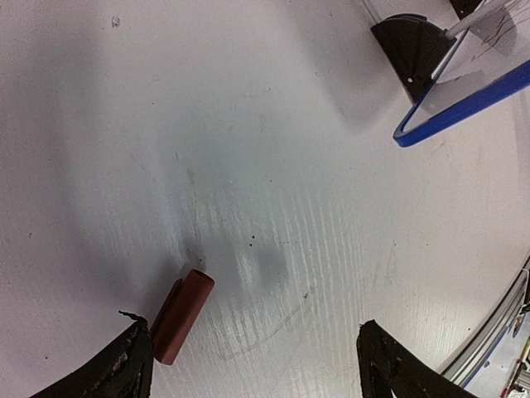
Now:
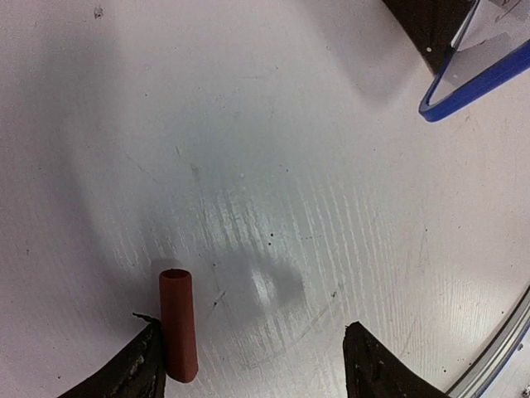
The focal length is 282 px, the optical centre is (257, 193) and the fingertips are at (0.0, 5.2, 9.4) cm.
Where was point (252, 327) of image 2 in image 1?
[230, 319]
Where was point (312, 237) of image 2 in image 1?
[289, 242]
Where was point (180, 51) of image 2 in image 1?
[185, 67]
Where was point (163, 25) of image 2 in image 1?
[172, 41]
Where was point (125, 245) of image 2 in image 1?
[122, 236]
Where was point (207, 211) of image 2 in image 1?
[198, 211]
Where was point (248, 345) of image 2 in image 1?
[225, 336]
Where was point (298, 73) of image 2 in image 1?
[288, 95]
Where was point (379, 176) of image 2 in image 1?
[353, 192]
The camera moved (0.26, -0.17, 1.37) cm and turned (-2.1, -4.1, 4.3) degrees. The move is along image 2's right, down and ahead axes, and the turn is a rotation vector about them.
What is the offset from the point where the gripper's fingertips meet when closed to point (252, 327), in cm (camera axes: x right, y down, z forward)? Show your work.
Same point in image 1: (230, 319)
Lens distortion: noticeable, but triangulation still works here
Without the rotation = (230, 319) rotated by (2.1, 4.1, -4.3) degrees = (259, 307)
Parallax in y = 307 - 327 = -20 px
Pixels from centre = 307 - 193 = 114 px
Depth = (focal length * move down - pixels from centre * move ahead) / parallax = (282 * (-0.17) - 114 * 1.37) / (-20) = (-47.94 - 156.18) / (-20) = -204.12 / (-20) = 10.2 cm
Right of the camera: about -0.2 cm
Down from the camera: about 5.2 cm
From the fingertips = (right, down, depth) - fingertips = (-0.2, 5.2, 10.2) - (0.0, 5.2, 9.4) = (-0.2, 0.0, 0.8) cm
Would closing now pinch that exact spot? maybe
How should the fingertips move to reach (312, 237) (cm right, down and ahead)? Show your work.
Same point in image 1: (289, 242)
Lens distortion: small
Without the rotation = (289, 242) rotated by (2.1, 4.1, -4.3) degrees = (313, 229)
Parallax in y = 229 - 237 = -8 px, too small to triangulate
Depth by eye: about 11.5 cm
Right of the camera = (x - centre x) * depth / focal length = (312 - 257) * 11.5 / 282 = 2.2 cm
Down from the camera = (y - centre y) * depth / focal length = (237 - 193) * 11.5 / 282 = 1.8 cm
From the fingertips = (right, down, depth) - fingertips = (2.2, 1.8, 11.5) - (0.0, 5.2, 9.4) = (2.2, -3.4, 2.1) cm
Would closing now pinch that exact spot? no
